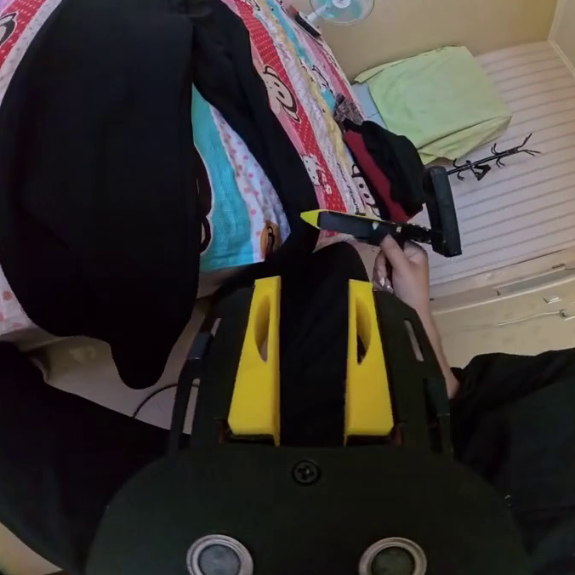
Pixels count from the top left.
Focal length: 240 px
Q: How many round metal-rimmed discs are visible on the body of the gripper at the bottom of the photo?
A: There are two round metal-rimmed discs.
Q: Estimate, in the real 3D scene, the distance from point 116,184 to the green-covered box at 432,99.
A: ~2.30 meters.
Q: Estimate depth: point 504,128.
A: ~1.22 meters.
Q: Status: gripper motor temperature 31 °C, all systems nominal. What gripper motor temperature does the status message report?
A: The reported gripper motor temperature is 31 °C.
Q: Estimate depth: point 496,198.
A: ~1.54 meters.
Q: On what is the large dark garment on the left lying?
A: On the colourful patterned bedding
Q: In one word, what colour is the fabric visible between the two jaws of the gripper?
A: Black
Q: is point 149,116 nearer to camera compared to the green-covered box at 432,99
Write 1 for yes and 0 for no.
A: 1
